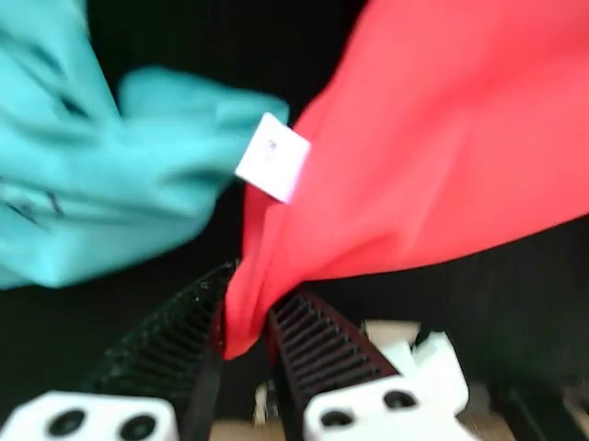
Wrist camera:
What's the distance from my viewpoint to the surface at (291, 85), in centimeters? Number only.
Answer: 20.3
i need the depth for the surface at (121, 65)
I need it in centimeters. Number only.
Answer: 20.9
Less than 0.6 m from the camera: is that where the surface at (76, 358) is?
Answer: yes
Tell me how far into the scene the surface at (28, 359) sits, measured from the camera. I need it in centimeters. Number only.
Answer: 26.9
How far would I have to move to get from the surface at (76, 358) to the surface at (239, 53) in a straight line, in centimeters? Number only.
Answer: 21.2
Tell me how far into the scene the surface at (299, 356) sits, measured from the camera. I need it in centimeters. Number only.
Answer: 9.6
